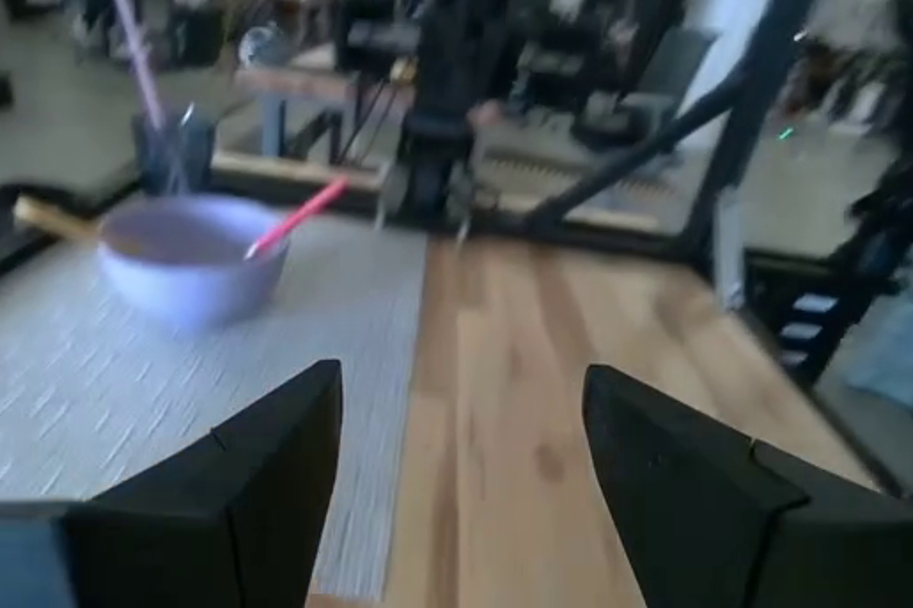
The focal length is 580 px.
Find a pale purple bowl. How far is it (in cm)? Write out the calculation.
Position in the image: (192, 280)
Opposite edges: (100, 262), (284, 262)
Size in the image = 284 - 100 = 184 px
Actual size ≈ 13.5 cm
Depth = focal length × actual size / size in the image = 580 × 13.5 / 184 = 42.6 cm
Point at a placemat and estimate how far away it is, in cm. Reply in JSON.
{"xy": [46, 392], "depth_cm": 38.8}
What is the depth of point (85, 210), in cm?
62.5
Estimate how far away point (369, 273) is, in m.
0.61
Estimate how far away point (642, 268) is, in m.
0.74
